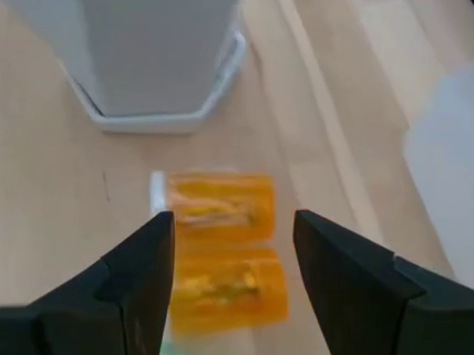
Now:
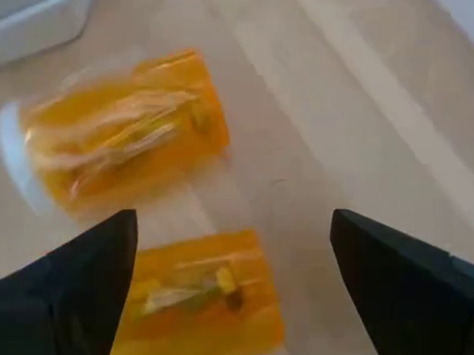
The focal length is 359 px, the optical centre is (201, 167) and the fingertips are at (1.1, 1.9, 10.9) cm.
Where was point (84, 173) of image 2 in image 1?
[192, 226]
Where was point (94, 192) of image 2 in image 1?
[195, 237]
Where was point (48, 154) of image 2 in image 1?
[175, 209]
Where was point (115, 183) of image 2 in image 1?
[207, 236]
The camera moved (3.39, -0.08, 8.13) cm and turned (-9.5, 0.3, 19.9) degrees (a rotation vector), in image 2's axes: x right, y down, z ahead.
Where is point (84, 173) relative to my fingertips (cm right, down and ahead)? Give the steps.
Same point in image 1: (192, 226)
Lens distortion: small
Without the rotation = (192, 226) rotated by (9.5, -0.3, -19.9) degrees = (200, 167)
Parallax in x = 200 - 84 = 116 px
Pixels from centre = 200 - 201 = -1 px
Depth = (focal length · move right - pixels from centre · move ahead) / parallax = (359 · 3.39 - (-1) · 8.13) / 116 = (1217.01 - (-8.13)) / 116 = 1225.14 / 116 = 10.6 cm
Right of the camera = (x - centre x) · depth / focal length = (84 - 201) · 10.6 / 359 = -3.5 cm
Down from the camera = (y - centre y) · depth / focal length = (173 - 167) · 10.6 / 359 = 0.2 cm
From the fingertips = (right, down, depth) - fingertips = (-3.5, 0.2, 10.6) - (1.1, 1.9, 10.9) = (-4.6, -1.7, -0.3) cm
Between the fingers? maybe
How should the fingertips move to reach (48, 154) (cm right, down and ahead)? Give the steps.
Same point in image 1: (175, 209)
Lens distortion: small
Without the rotation = (175, 209) rotated by (9.5, -0.3, -19.9) degrees = (179, 157)
Parallax in x = 179 - 48 = 131 px
Pixels from centre = 179 - 201 = -22 px
Depth = (focal length · move right - pixels from centre · move ahead) / parallax = (359 · 3.39 - (-22) · 8.13) / 131 = (1217.01 - (-178.86)) / 131 = 1395.87 / 131 = 10.7 cm
Right of the camera = (x - centre x) · depth / focal length = (48 - 201) · 10.7 / 359 = -4.6 cm
Down from the camera = (y - centre y) · depth / focal length = (154 - 167) · 10.7 / 359 = -0.4 cm
From the fingertips = (right, down, depth) - fingertips = (-4.6, -0.4, 10.7) - (1.1, 1.9, 10.9) = (-5.7, -2.3, -0.2) cm
Between the fingers? no
